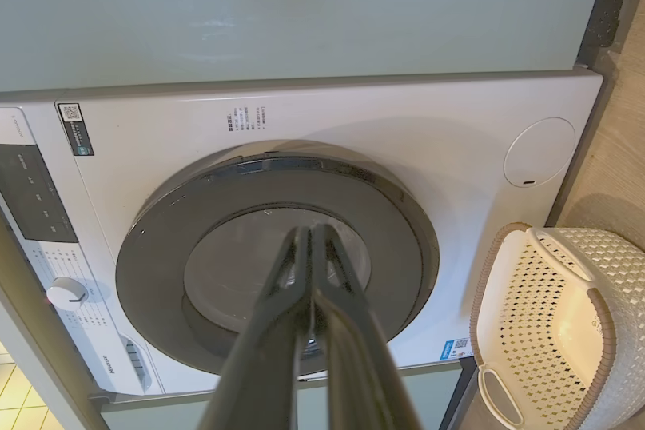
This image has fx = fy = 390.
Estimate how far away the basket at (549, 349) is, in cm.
57.3
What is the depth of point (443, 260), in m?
0.665
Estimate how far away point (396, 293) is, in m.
0.629
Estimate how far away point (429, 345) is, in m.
0.790
